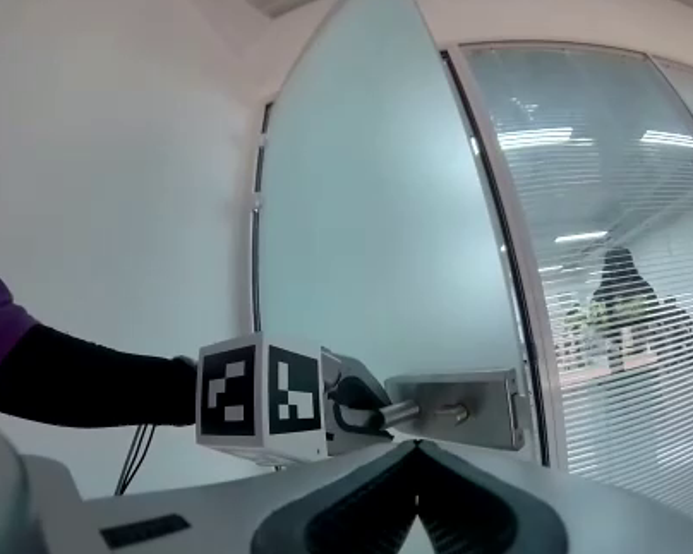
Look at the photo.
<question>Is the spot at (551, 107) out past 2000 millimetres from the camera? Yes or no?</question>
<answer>No</answer>
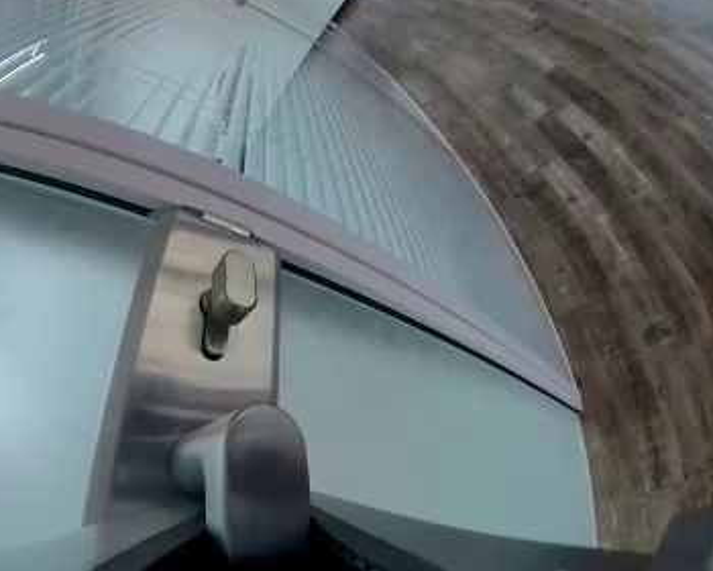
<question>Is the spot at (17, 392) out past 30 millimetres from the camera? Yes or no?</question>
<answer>Yes</answer>
